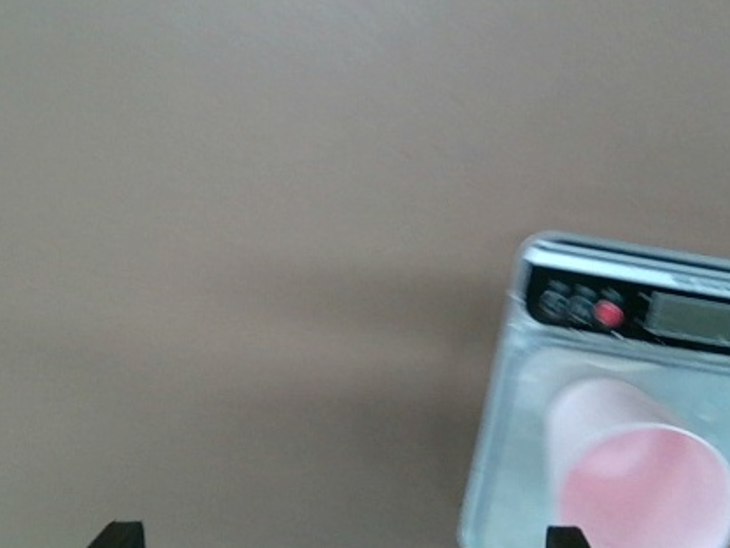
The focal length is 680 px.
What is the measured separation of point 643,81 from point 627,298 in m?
0.114

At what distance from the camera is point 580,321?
0.360 m

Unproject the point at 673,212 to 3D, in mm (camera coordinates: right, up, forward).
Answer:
(169, 34, 364)

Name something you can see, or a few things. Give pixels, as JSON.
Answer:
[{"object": "cup", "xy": [645, 491]}]

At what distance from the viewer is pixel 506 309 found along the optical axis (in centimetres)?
38.5

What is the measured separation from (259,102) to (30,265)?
166 millimetres

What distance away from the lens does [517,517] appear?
38.2 centimetres

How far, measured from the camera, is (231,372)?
0.407 metres

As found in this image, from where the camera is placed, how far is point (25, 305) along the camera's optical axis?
0.407m

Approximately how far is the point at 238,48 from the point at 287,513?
27.9 centimetres

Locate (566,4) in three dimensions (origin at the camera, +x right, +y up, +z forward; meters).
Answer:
(0.103, 0.138, 0.344)

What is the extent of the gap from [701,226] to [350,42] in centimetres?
21.4

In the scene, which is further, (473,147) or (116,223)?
(116,223)

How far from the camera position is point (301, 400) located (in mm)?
408

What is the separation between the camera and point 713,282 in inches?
13.84

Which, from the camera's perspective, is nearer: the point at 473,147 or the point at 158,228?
the point at 473,147

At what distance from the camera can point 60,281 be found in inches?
15.81

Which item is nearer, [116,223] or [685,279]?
[685,279]
